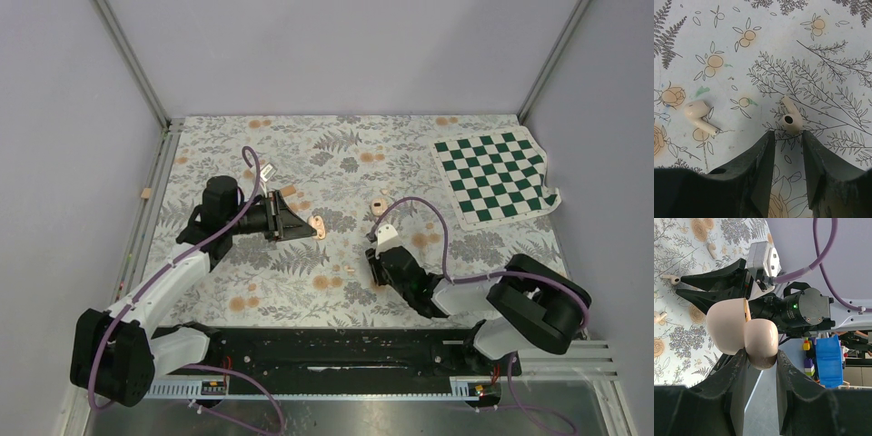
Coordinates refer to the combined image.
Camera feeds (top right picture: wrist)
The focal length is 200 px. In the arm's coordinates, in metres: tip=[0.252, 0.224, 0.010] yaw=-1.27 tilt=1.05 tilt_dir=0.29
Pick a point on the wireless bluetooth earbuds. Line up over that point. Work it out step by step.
Wireless bluetooth earbuds: at (790, 119)
Where the gripper would land: (788, 135)
Error right in the picture ~ 0.002 m
Error up in the picture ~ 0.013 m
Picture right, in the arm's axes = (cos(yaw), sin(yaw)) = (cos(-1.27), sin(-1.27)) = (0.296, -0.955)
Picture up, in the arm's axes = (-sin(yaw), cos(yaw)) = (0.955, 0.296)
Move = error right * picture right + error up * picture up = 0.002 * (0.296, -0.955) + 0.013 * (0.955, 0.296) = (0.013, 0.002) m
Target = tip + move = (0.252, 0.224) + (0.013, 0.002) = (0.265, 0.226) m
Distance to move = sqrt(0.013**2 + 0.002**2) = 0.013 m
Lined up already (within 0.02 m)? 0.013 < 0.02, so yes
